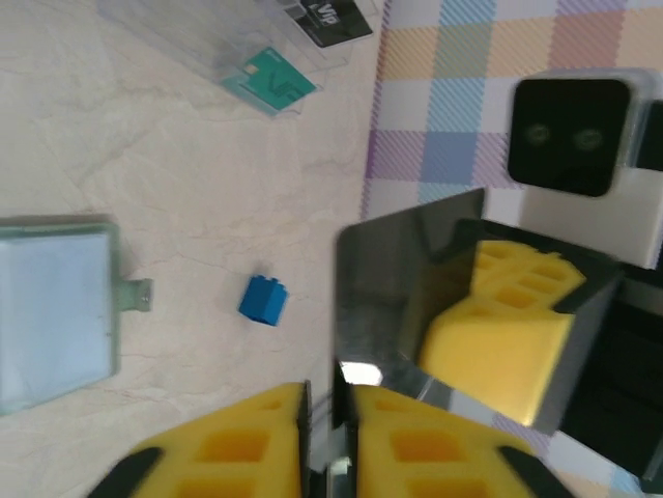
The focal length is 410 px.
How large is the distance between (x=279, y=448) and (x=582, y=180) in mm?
144

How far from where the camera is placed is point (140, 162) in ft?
0.919

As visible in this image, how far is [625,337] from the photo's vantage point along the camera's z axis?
0.466ft

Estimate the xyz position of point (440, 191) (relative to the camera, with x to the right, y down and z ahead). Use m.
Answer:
(0.197, -0.101, 0.696)

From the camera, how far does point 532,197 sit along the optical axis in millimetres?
167

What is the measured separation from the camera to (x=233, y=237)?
1.267ft

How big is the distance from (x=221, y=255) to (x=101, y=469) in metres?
0.186

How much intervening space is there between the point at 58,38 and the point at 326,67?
33.5cm

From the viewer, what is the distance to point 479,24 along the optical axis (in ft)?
2.155

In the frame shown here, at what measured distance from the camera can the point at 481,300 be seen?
113mm

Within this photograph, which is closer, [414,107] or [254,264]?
[254,264]

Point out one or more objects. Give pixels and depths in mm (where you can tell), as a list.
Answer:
- clear tray [208, 35]
- teal card [271, 82]: 353 mm
- dark card [332, 21]: 324 mm

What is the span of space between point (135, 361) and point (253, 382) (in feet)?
0.583

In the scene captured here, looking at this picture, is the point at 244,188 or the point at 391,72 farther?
the point at 391,72

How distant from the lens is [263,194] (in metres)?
0.421

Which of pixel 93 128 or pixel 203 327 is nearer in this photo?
pixel 93 128

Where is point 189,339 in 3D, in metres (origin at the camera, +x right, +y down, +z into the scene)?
(-0.118, 0.077, 0.351)

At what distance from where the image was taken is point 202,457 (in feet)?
0.214
